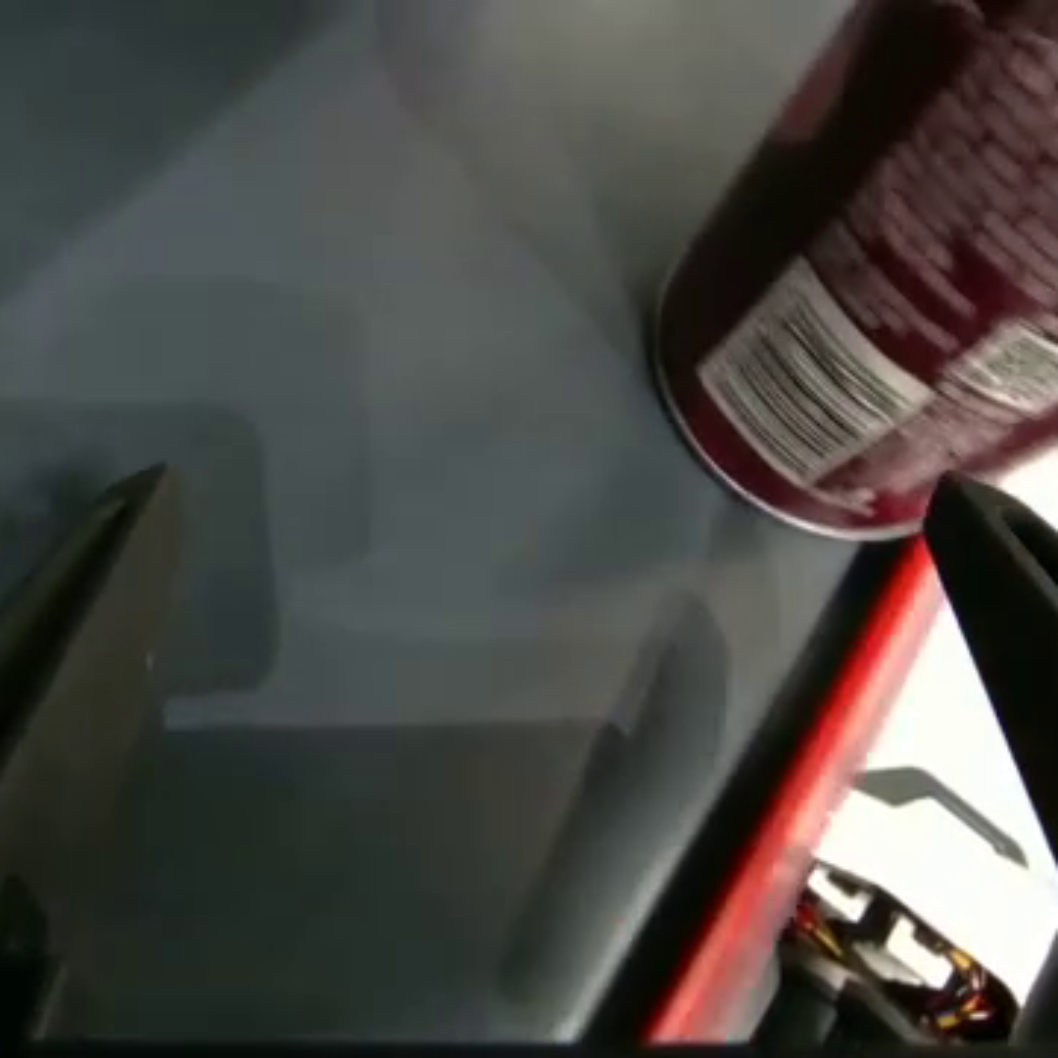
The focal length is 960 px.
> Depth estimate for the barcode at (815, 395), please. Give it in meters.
~0.13 meters
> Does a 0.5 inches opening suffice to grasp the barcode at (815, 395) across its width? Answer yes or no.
no
